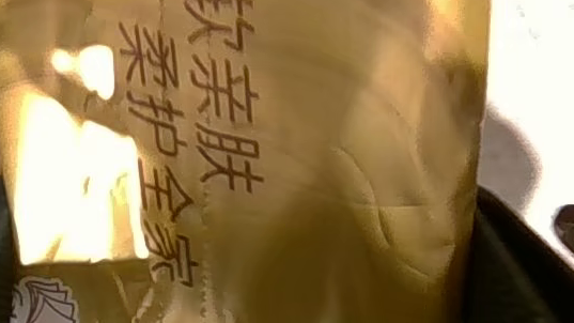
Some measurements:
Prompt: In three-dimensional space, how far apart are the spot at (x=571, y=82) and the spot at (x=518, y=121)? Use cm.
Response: 1.3 centimetres

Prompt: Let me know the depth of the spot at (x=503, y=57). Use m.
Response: 0.171 metres

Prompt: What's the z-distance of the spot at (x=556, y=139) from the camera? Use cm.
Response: 17.0 centimetres

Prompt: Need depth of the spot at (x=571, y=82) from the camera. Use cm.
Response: 16.9 centimetres

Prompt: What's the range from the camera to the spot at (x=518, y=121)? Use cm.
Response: 17.1 centimetres

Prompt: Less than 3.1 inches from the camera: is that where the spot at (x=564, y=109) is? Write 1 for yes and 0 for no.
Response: 0

